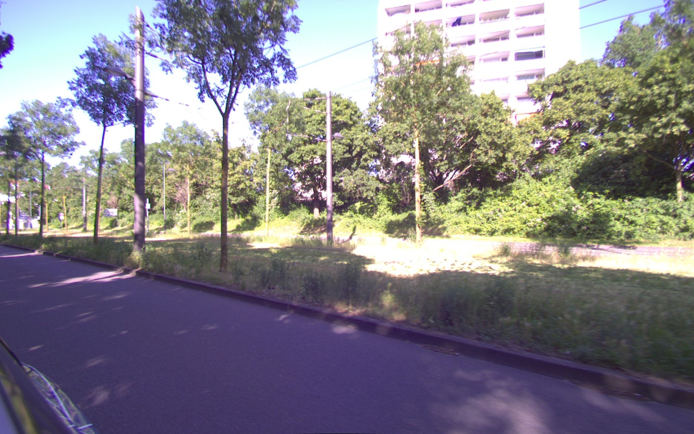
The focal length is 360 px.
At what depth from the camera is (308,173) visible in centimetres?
3259

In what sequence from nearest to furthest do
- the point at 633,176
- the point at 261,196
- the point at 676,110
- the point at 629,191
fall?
the point at 676,110 < the point at 633,176 < the point at 629,191 < the point at 261,196

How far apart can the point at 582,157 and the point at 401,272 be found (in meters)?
24.6

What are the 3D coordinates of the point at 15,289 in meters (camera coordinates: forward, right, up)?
(8.20, -7.42, -1.63)

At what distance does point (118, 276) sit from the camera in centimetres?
975

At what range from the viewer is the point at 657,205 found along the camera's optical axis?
19.8m

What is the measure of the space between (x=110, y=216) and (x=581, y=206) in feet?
228

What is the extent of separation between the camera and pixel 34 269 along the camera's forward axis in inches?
467

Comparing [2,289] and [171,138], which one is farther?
[171,138]

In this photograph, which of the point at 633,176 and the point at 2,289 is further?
the point at 633,176

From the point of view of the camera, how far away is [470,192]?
3014cm

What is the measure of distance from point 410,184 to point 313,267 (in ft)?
84.0

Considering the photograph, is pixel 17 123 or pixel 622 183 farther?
pixel 622 183

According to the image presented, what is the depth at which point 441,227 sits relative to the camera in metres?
26.0

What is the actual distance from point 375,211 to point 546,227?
13.7 meters

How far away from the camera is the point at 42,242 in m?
19.7

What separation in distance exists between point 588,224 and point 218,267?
65.3 feet

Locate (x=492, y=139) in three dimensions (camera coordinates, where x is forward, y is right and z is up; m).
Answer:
(22.04, 9.20, 4.52)

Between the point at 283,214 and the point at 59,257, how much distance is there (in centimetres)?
2504

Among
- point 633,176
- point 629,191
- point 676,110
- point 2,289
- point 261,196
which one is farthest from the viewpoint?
point 261,196

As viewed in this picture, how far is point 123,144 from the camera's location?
34751 millimetres

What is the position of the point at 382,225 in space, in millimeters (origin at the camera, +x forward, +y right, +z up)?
(29051, 3315, -777)

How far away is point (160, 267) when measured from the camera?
959 centimetres
